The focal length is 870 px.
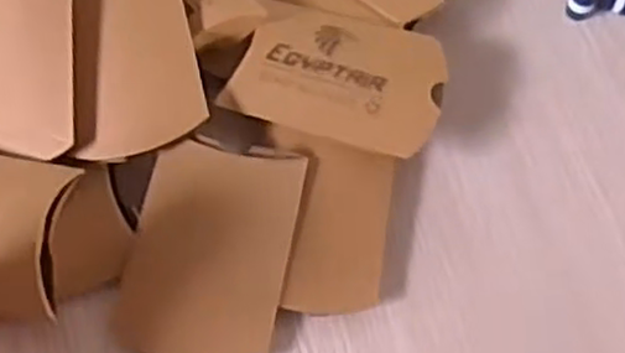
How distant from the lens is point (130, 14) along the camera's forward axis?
33.6 cm

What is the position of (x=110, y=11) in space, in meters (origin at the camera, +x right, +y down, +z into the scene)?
(-0.077, -0.062, 0.334)

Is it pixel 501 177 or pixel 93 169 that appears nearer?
pixel 93 169

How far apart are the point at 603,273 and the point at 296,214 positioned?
0.407ft

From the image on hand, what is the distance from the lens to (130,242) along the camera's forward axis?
0.320 meters

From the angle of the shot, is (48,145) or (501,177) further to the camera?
(501,177)

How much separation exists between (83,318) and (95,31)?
10.8 centimetres

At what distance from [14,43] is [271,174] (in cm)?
11.0

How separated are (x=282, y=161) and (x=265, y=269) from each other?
41 mm

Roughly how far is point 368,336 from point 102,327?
9.8cm

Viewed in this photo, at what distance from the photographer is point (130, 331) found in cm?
31.3

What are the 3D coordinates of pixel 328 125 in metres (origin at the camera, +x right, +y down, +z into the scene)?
(0.006, -0.020, 0.339)

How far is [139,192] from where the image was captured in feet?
1.084

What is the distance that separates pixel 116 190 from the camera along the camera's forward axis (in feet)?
1.068

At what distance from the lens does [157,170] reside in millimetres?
327

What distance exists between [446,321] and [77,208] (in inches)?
5.63

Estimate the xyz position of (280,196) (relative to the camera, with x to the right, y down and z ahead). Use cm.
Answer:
(-1.2, 0.7, 32.3)

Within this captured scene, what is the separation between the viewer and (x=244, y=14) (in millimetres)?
345

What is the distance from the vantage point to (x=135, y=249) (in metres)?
0.320

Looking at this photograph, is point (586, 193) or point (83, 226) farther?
point (586, 193)

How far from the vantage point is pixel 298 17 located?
1.164 feet
